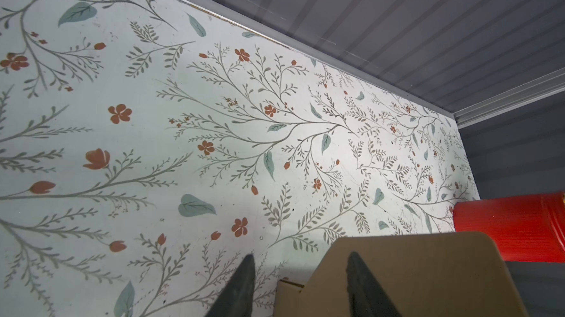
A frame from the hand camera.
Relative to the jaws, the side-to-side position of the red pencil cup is 0.36m to the right.
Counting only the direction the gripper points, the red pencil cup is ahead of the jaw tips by 0.19m.
